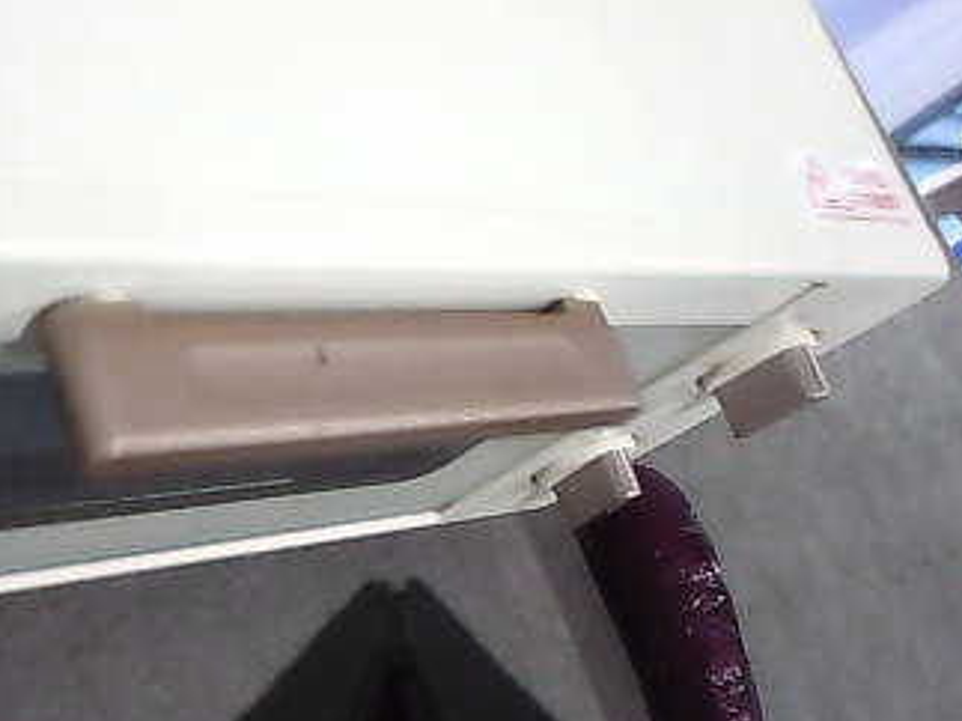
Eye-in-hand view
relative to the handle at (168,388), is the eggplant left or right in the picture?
right
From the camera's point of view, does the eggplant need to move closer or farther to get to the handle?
closer
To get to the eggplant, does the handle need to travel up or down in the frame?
down
